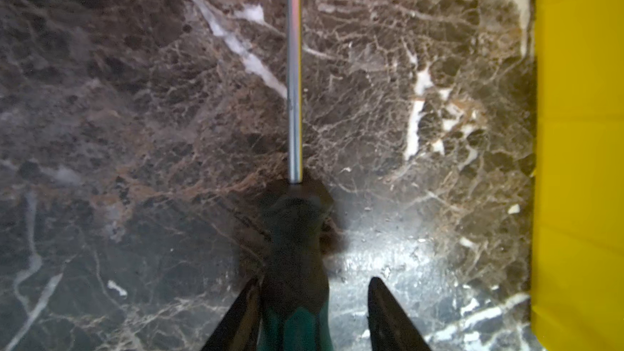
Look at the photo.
Keeping the screwdriver at column 292, row 280 where it is, which way must the yellow bin at column 600, row 131 be moved to reach it, right or left?
A: right
B: left
B: left

Which vertical image direction gets the gripper lined up with the yellow bin at column 600, row 131?
A: up
B: down
A: up

In the image, to move the screwdriver at column 292, row 280 to the yellow bin at column 600, row 131, is the direction down or up?
A: down
B: up
B: up

